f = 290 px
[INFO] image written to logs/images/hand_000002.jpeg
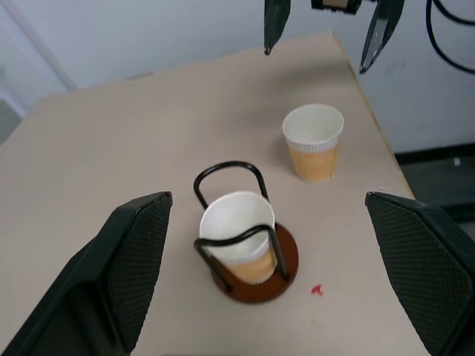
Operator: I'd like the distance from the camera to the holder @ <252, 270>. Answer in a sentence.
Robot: I'd say 28 centimetres.
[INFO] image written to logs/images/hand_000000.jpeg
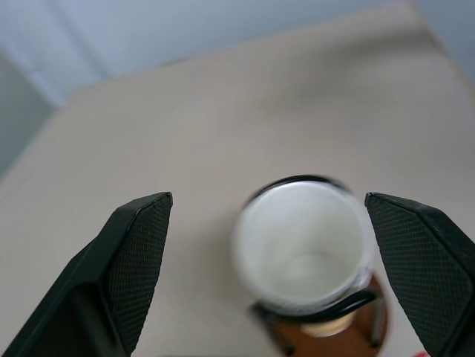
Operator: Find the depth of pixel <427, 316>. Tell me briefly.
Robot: Estimated at 7 centimetres.
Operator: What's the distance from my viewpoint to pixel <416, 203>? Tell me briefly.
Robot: Close to 8 centimetres.
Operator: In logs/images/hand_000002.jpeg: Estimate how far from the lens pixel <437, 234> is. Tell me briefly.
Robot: Looks like 7 centimetres.
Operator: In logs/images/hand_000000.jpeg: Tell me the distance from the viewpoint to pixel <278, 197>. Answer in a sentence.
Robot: I'd say 19 centimetres.
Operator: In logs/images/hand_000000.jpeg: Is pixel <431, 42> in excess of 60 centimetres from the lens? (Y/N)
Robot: N
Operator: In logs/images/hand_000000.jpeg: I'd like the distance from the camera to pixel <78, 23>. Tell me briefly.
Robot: Roughly 79 centimetres from the viewpoint.
